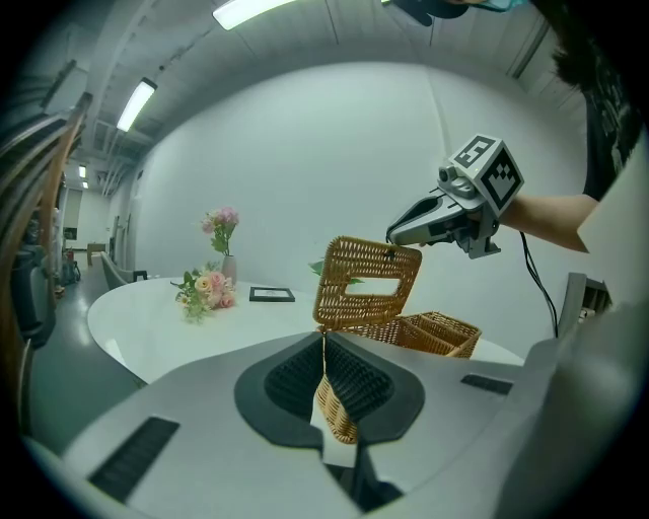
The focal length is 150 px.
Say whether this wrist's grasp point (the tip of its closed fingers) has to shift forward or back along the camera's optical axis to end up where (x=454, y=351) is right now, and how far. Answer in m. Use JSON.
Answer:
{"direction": "forward", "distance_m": 0.044}

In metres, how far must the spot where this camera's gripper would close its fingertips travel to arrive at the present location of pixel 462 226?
0.204

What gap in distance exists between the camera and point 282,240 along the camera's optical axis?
669mm

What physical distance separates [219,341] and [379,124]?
3.135 ft

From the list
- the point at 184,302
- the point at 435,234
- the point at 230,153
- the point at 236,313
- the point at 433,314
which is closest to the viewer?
the point at 435,234

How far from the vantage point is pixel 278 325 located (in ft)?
1.151

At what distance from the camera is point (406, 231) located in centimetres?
19.2

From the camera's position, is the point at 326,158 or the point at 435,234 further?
the point at 326,158

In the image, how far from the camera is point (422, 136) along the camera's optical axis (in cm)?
50.9

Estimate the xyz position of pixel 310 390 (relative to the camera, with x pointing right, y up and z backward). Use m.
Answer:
(-0.009, -0.085, -0.080)

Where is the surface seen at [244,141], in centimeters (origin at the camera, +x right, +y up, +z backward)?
(-48.2, 70.8, -73.7)

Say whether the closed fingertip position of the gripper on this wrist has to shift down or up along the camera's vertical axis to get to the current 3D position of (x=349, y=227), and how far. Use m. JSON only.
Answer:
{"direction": "up", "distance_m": 0.175}

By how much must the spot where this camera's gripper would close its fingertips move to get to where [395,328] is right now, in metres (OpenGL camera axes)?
(0.134, -0.088, -0.164)

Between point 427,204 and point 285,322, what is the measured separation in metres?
0.397

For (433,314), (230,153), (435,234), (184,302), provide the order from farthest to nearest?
1. (230,153)
2. (433,314)
3. (184,302)
4. (435,234)

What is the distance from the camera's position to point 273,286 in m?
0.680

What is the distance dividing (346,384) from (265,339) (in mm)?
270

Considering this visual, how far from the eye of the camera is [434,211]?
0.576 feet

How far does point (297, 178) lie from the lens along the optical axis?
648mm

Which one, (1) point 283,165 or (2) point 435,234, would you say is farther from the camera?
(1) point 283,165

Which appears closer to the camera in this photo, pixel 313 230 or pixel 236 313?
pixel 236 313

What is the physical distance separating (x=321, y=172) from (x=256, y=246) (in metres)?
0.459

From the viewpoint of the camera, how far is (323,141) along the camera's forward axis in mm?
616

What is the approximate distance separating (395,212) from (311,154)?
1.504 ft

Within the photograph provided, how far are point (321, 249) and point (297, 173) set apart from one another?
1.220 ft

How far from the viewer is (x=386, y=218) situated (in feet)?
1.844

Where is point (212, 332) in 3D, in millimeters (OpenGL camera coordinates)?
(-233, -156, -260)
